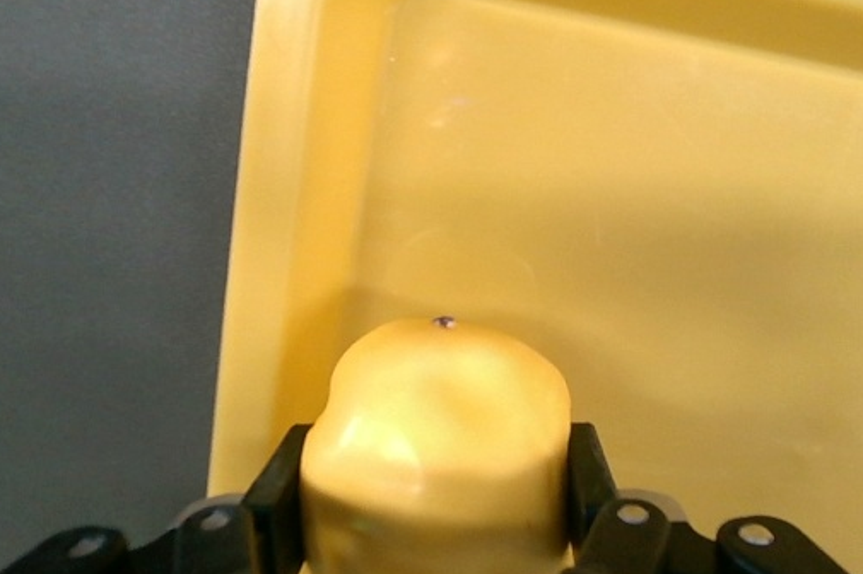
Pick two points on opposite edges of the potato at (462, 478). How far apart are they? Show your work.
Real size ≈ 5.2 cm
Opposite edges: (301, 478), (564, 478)
Size in pixels = 564 − 301 = 263 px
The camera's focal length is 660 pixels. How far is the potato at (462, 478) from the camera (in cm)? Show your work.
Depth = focal length × real size / size in pixels = 660 × 5.2 / 263 = 13.0 cm
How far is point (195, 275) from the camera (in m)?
0.183
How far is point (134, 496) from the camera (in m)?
0.199
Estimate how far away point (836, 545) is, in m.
0.202
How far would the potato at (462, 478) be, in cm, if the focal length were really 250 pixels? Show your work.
Depth = focal length × real size / size in pixels = 250 × 5.2 / 263 = 4.9 cm
